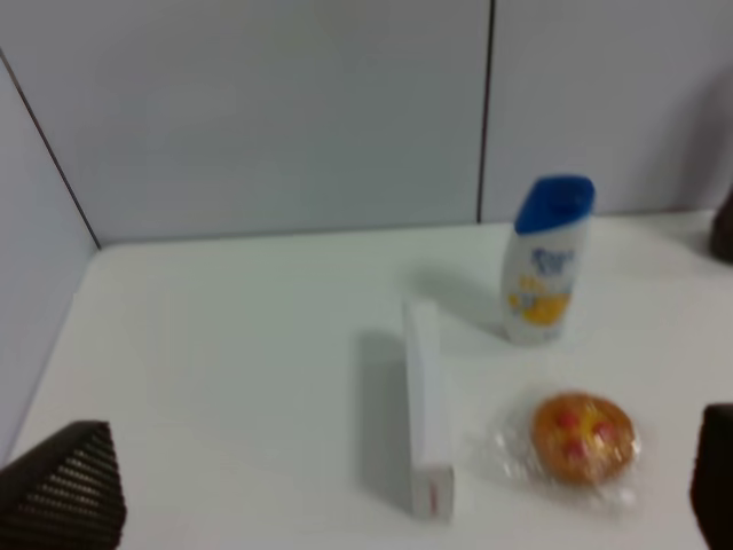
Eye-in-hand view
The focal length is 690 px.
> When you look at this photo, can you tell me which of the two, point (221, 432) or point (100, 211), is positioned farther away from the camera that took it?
Point (100, 211).
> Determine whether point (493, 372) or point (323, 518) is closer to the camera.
Point (323, 518).
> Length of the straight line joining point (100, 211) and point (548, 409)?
Approx. 473 mm.
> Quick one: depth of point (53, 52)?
Approx. 581 mm.
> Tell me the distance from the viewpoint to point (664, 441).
Approx. 522 mm.
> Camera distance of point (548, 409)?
Approx. 518 mm.
